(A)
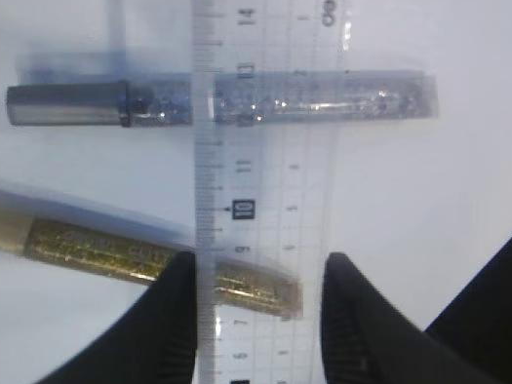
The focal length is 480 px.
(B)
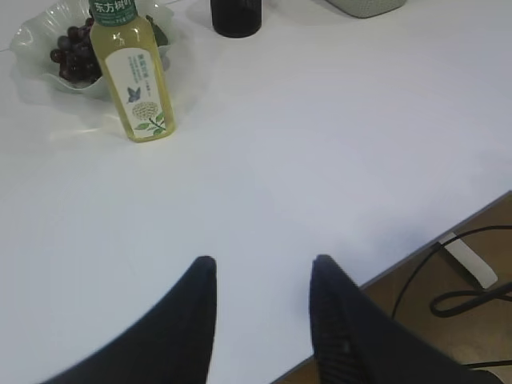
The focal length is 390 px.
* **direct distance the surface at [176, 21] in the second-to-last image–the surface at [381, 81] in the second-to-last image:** 7 cm
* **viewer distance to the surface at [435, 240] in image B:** 40 cm
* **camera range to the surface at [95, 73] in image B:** 53 cm
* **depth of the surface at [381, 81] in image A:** 15 cm
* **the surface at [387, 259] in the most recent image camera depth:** 38 cm
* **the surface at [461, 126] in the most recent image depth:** 50 cm
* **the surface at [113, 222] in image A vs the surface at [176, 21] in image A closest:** The surface at [176, 21] in image A
